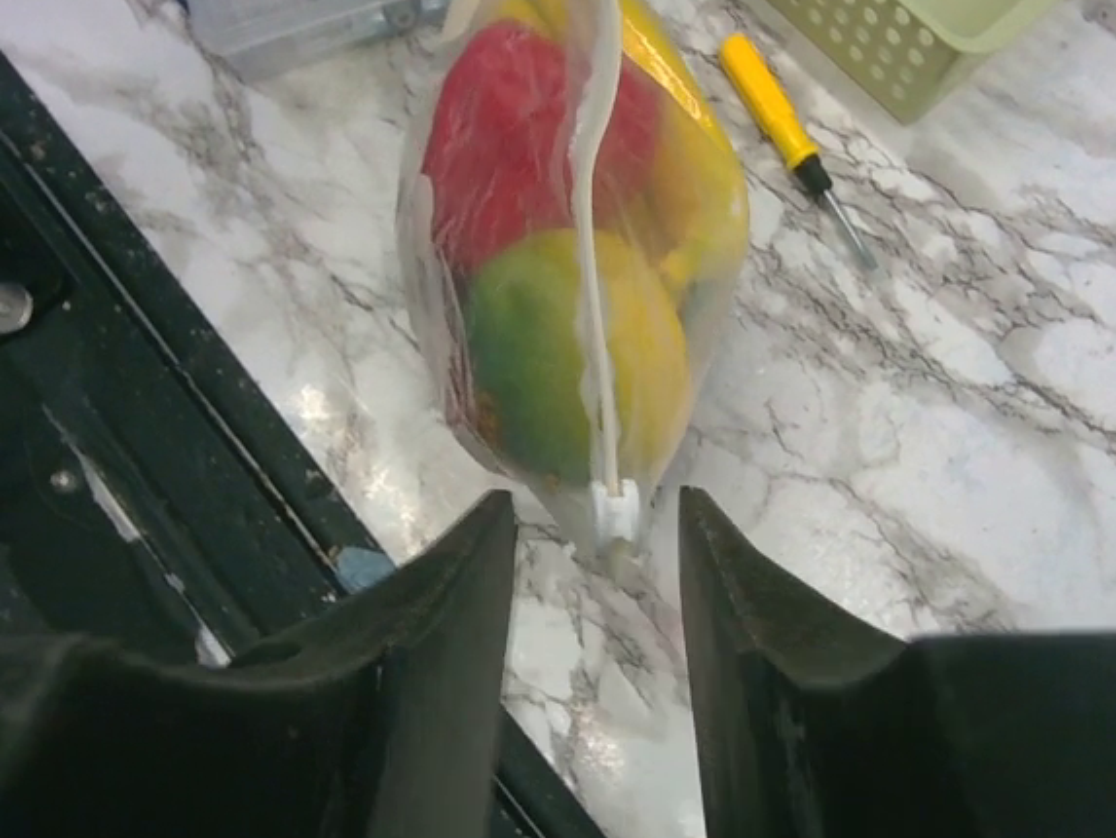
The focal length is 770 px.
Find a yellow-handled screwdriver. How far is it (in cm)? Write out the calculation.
Location: (760, 88)
Edges: (727, 40), (874, 268)
Apparent size = √((874 − 727)² + (268 − 40)²) = 271 px
True size ≈ 14.5 cm
Depth = focal length × true size ÷ apparent size = 770 × 14.5 ÷ 271 = 41.2 cm
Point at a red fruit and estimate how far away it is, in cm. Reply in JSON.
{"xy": [495, 156], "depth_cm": 22.0}
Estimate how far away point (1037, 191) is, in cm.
40.2
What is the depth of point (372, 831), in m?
0.068
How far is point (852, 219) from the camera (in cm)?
40.4
